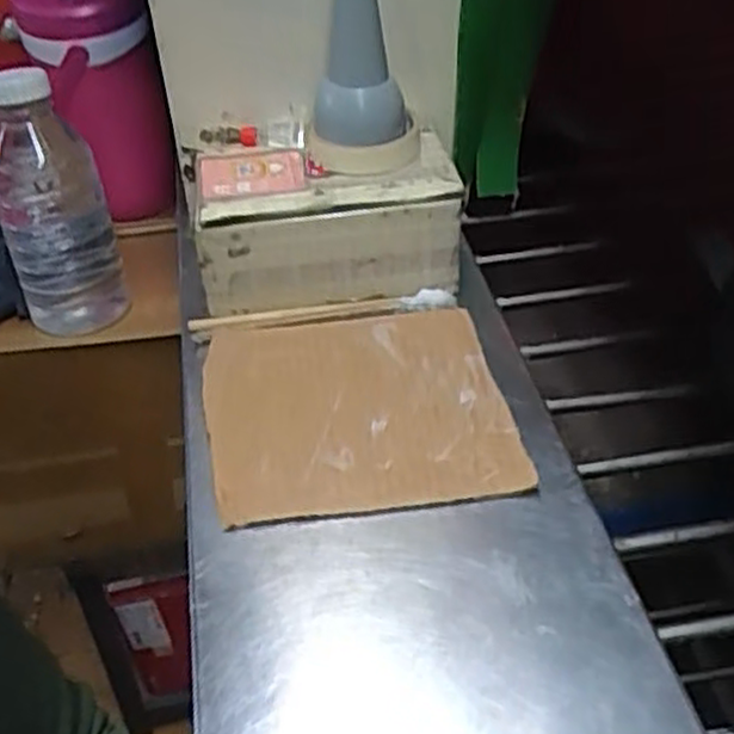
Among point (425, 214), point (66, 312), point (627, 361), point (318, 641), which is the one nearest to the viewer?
point (318, 641)

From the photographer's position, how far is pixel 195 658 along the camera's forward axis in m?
0.46

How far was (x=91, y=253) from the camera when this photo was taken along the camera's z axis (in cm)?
79.6

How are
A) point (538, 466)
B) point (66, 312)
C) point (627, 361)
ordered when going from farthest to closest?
point (66, 312) > point (627, 361) > point (538, 466)

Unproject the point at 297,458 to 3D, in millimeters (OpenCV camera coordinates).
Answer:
(-43, 57, 547)

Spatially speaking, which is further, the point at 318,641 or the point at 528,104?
the point at 528,104

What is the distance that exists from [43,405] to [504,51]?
51.0cm

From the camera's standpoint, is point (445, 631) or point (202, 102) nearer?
point (445, 631)

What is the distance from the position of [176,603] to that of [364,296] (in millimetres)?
591

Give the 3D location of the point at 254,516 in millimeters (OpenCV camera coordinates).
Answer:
(-65, 87, 515)

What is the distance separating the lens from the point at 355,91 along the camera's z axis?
62.0 cm

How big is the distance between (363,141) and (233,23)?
0.407 ft

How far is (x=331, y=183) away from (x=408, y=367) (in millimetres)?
146

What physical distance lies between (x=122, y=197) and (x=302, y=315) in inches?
14.49

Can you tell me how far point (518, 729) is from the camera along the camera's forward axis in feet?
1.38

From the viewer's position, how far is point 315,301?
0.65 m

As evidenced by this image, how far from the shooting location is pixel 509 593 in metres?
0.48

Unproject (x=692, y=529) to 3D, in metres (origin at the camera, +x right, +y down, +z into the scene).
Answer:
(0.205, 0.102, 0.561)

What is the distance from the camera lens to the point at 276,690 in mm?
438

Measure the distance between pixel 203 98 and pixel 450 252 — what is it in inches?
8.68

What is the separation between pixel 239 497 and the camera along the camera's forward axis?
1.715 ft

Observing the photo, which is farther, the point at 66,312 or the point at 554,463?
the point at 66,312

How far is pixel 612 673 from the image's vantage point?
0.44 meters
